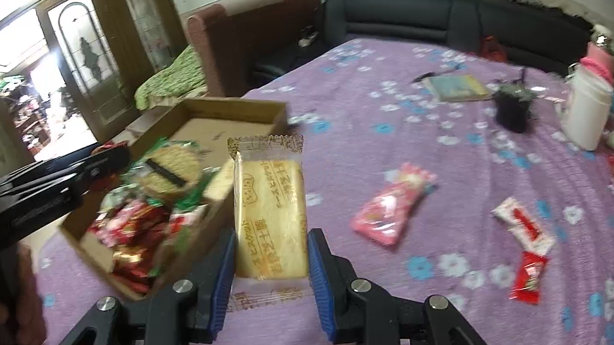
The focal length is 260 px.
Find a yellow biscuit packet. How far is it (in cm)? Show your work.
Location: (270, 216)
Edge pixels: (235, 208), (305, 206)
Span in the image = √((305 - 235)² + (208 - 206)²) = 70 px
Physical span ≈ 3.5 cm
Distance from the camera = focal length · physical span / span in the image = 260 · 3.5 / 70 = 13.0 cm
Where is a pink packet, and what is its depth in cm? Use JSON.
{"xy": [381, 219], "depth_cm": 20.5}
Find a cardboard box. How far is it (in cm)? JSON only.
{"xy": [208, 122], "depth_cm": 42.1}
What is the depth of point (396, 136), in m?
0.297
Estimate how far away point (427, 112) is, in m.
0.322
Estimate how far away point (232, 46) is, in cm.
128.6
